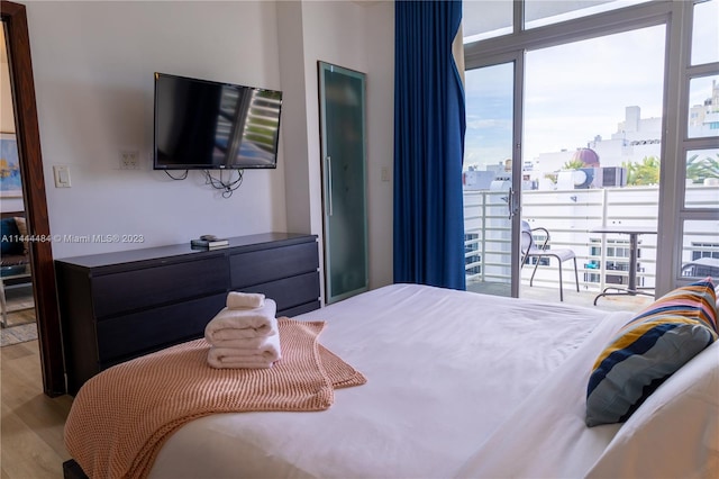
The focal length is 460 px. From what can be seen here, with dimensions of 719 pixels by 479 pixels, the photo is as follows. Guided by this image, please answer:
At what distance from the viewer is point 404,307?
2.15 metres

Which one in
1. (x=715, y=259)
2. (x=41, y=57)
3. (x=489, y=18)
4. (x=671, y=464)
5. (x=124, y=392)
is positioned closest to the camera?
(x=671, y=464)

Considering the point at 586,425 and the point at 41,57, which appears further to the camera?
the point at 41,57

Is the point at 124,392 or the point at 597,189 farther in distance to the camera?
the point at 597,189

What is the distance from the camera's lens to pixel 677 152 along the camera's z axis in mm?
2947

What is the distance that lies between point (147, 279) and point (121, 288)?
13 cm

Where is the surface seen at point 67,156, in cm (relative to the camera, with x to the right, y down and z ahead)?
(-165, -47, 261)

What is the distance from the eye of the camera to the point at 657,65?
384 cm

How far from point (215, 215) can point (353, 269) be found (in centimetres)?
138

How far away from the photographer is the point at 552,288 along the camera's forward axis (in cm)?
516

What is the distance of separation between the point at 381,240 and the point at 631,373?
3.31 meters

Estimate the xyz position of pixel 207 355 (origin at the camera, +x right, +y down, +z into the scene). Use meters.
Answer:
(-0.50, 0.39, 1.53)

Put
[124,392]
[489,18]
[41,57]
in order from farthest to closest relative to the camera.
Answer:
[489,18], [41,57], [124,392]

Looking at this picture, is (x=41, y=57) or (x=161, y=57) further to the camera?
(x=161, y=57)

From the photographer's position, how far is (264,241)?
314 cm

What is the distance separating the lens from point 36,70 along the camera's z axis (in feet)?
8.11

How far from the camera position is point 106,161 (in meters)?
2.77

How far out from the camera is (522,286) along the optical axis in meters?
5.30

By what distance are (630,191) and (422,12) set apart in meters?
2.93

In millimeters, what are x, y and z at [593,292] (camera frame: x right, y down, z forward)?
(2531, 577, 4988)

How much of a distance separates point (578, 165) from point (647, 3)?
86.9 inches

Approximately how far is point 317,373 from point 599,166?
456 centimetres

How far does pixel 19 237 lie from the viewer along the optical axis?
4.62 metres
